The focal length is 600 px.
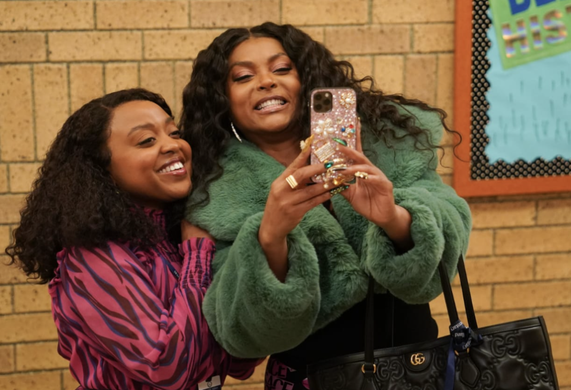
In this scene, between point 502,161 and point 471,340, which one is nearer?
point 471,340

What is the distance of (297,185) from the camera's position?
1.02 metres

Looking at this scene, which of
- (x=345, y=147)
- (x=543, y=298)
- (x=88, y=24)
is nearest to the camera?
(x=345, y=147)

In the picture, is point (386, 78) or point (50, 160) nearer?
point (50, 160)

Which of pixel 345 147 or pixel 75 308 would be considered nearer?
pixel 345 147

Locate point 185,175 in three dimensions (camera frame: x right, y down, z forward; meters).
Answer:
(-0.23, -0.05, 1.36)

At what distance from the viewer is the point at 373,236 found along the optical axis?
1.16 m

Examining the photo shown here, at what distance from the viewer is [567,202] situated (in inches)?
97.3

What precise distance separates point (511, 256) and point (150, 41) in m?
1.66

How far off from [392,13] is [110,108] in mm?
1308

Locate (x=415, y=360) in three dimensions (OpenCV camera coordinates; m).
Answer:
(0.26, 0.33, 1.20)

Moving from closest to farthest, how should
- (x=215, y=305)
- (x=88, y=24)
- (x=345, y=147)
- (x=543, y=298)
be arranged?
1. (x=345, y=147)
2. (x=215, y=305)
3. (x=88, y=24)
4. (x=543, y=298)

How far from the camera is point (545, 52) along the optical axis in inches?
91.0

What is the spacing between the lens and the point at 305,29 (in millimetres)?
2236

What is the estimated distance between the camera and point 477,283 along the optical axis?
246 cm

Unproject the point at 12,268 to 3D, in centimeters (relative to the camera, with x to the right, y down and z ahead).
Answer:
(-101, 27, 222)

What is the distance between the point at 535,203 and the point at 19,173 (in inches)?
79.0

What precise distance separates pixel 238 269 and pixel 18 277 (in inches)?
56.2

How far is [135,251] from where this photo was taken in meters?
1.31

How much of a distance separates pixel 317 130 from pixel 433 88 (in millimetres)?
1393

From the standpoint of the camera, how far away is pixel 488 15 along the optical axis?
88.4 inches

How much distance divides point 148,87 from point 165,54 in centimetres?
13

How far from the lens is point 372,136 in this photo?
1.36 metres
